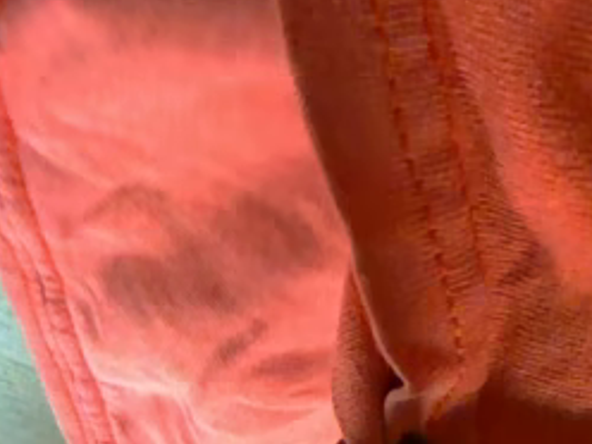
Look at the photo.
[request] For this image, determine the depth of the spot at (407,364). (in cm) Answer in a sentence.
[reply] The camera sees the spot at (407,364) at a depth of 11.1cm.
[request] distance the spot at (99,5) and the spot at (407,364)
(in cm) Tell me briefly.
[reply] Straight-line distance, the spot at (99,5) to the spot at (407,364): 6.6cm.
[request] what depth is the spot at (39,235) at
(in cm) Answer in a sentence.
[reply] From the lens, the spot at (39,235) is about 14.8cm away.
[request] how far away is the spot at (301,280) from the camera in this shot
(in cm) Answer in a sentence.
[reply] Seen from the camera, the spot at (301,280) lies at a depth of 13.2cm.
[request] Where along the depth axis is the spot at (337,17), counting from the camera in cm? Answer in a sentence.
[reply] Seen from the camera, the spot at (337,17) lies at a depth of 9.9cm.
